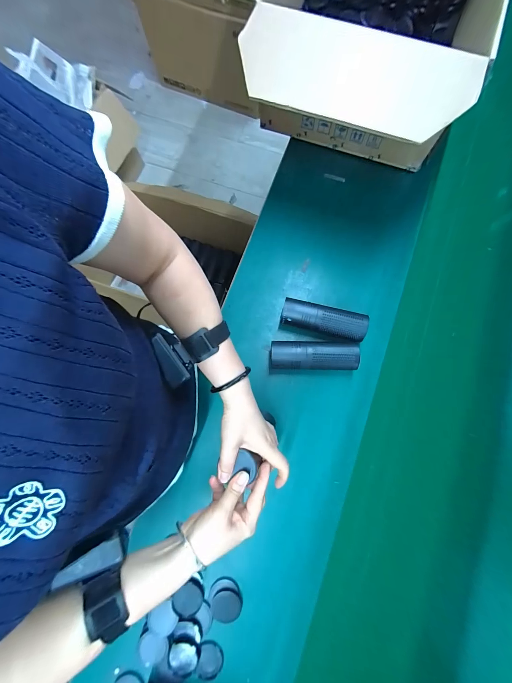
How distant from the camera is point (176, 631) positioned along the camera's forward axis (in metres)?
0.44

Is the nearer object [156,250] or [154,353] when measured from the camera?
[156,250]

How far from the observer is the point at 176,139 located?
156.8 cm

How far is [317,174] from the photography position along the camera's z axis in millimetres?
639

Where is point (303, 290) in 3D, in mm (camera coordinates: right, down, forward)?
(102, -108, 578)

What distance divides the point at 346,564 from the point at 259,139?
1936 mm

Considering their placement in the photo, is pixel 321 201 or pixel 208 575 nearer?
pixel 208 575

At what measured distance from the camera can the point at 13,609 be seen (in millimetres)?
153

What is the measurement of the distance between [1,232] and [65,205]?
5.3cm

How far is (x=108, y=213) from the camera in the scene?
20.6 cm

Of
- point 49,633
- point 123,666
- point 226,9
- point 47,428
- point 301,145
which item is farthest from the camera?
point 226,9

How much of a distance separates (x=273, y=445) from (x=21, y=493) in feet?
0.87

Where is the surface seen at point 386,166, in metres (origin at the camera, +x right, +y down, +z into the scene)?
(0.309, -0.411, 0.636)

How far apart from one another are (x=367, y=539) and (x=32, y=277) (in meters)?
0.93

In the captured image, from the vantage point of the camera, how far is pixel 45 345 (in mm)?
149

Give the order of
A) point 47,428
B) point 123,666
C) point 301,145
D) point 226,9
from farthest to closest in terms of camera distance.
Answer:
point 226,9 > point 301,145 > point 123,666 > point 47,428

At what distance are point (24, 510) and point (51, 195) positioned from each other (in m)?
0.19

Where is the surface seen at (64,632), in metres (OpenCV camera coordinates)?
(-0.180, 0.275, 0.253)

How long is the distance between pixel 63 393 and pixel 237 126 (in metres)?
1.89

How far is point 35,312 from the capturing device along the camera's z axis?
0.15 metres

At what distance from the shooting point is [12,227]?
0.14m

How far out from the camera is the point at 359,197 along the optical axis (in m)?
0.64

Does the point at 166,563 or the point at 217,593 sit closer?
the point at 166,563
